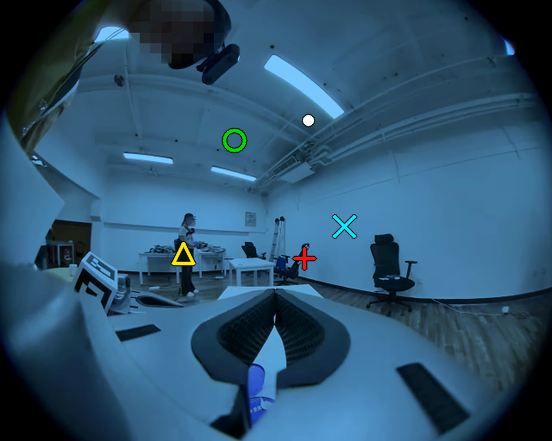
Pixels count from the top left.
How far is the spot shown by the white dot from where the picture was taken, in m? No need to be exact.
2.3 m

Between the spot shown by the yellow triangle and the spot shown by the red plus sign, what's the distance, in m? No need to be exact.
2.9 m

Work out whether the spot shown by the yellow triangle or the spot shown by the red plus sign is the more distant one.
The spot shown by the red plus sign

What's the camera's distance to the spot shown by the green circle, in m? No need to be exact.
2.7 m

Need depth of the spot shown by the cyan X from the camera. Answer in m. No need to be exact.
2.6 m

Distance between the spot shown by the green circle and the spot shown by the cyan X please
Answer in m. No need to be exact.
3.2 m

